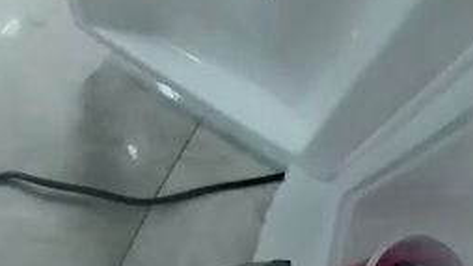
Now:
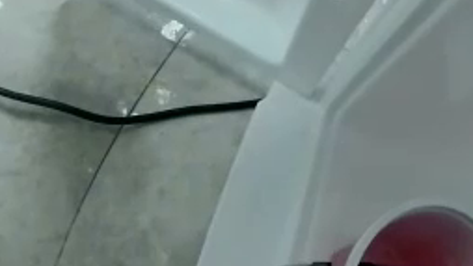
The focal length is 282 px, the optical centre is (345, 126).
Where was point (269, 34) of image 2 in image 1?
[290, 127]
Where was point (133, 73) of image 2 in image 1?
[160, 149]
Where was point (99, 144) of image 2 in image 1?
[133, 219]
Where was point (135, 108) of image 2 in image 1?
[163, 188]
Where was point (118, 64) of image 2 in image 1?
[145, 141]
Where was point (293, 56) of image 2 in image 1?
[313, 148]
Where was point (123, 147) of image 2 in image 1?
[156, 221]
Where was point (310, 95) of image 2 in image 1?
[326, 178]
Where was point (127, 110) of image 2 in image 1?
[155, 190]
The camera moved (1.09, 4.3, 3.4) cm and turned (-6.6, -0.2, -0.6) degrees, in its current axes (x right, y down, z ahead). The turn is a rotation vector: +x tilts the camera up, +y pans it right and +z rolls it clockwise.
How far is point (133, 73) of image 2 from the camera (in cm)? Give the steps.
In image 1: (160, 149)
Lens distortion: too large to triangulate
Depth by eye ≈ 22.9 cm
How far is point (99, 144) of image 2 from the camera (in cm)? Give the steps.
In image 1: (133, 219)
Lens distortion: too large to triangulate
Depth by eye ≈ 20.0 cm
